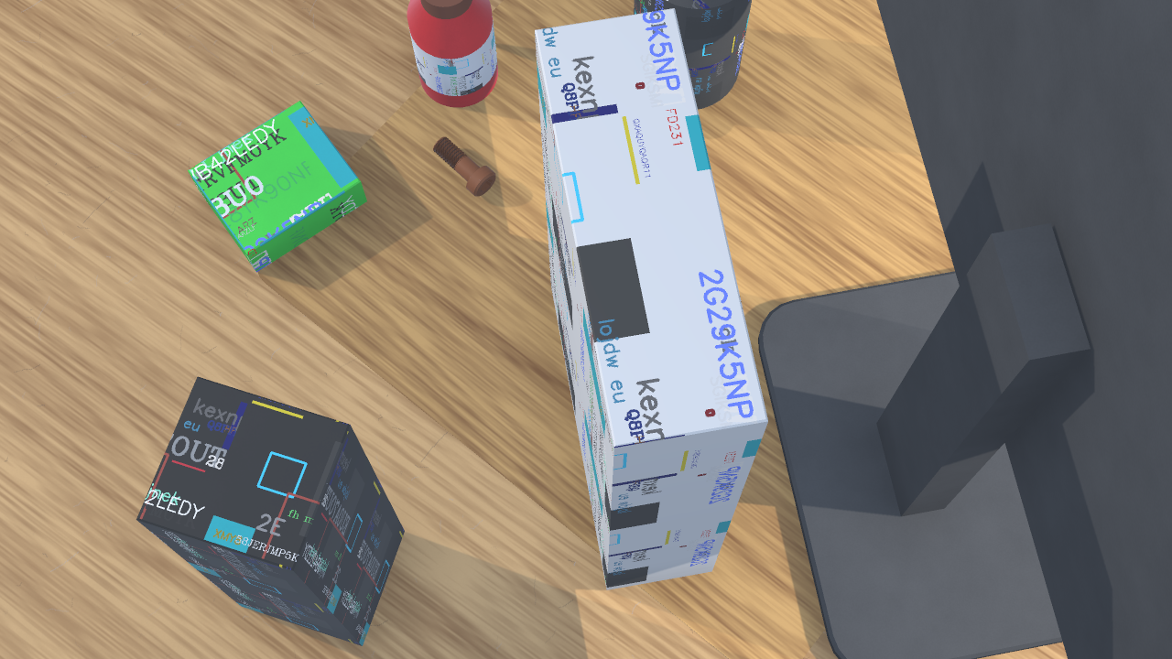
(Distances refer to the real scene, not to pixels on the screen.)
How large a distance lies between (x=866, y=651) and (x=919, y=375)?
0.541 ft

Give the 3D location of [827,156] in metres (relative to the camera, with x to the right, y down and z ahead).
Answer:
(0.147, -0.106, 0.954)

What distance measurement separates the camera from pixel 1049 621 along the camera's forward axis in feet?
2.780

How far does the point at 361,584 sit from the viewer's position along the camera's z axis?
2.626 feet

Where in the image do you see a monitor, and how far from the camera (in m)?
(1002, 353), 0.645 m

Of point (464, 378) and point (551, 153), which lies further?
point (464, 378)

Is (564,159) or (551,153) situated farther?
(551,153)

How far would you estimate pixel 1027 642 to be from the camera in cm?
84.3

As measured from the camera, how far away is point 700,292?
0.609 m

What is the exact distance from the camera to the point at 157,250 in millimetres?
934

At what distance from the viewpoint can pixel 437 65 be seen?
920 millimetres

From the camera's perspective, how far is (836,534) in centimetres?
86.4

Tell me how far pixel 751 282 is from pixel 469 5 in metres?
0.230

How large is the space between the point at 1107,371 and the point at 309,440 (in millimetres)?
330

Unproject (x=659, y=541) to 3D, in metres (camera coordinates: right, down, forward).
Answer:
(0.036, 0.104, 0.764)

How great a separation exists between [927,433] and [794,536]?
124 mm

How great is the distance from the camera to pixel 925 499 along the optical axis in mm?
834

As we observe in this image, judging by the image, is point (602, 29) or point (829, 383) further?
point (829, 383)

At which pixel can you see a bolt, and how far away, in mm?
[465, 167], 936 mm
